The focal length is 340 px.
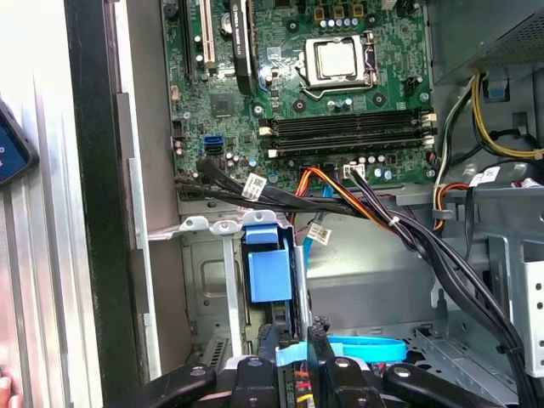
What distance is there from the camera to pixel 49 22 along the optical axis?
12.93 inches

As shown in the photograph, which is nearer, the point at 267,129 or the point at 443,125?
the point at 267,129

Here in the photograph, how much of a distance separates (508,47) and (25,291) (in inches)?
18.82

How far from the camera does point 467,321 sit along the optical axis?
298 millimetres

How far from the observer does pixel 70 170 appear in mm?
330

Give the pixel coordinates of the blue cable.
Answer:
(365, 348)

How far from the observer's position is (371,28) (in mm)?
316

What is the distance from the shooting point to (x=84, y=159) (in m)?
0.156

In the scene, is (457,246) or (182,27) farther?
(182,27)

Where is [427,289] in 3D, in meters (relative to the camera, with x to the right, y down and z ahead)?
(0.158, 0.083, 0.339)

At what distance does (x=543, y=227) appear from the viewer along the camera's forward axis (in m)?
0.201

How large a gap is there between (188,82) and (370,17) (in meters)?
0.183

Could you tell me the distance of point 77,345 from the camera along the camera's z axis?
13.09 inches

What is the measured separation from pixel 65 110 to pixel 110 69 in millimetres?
216

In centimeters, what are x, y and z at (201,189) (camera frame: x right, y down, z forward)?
(-5.7, -1.5, 27.4)

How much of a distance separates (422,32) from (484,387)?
0.304 metres

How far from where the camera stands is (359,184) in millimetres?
278

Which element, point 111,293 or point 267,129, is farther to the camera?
point 267,129
